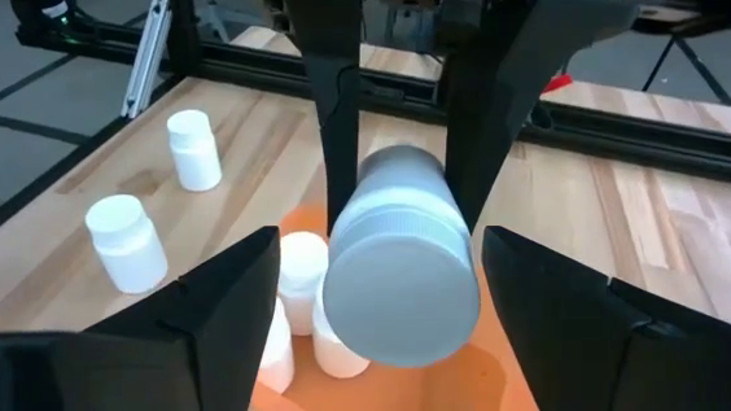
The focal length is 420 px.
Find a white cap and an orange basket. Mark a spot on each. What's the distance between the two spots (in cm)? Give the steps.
White cap: pixel (188, 125), depth ≈ 37.0 cm
Orange basket: pixel (476, 381), depth ≈ 28.1 cm
Offset in the image plane ≈ 29.1 cm
Depth offset = 37.0 - 28.1 = 8.9 cm
Distance = sqrt(offset in the image plane^2 + depth offset^2) = sqrt(29.1^2 + 8.9^2) = 30.4 cm
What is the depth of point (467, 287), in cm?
9.5
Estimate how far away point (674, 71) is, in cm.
243.8
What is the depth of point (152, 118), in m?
0.49
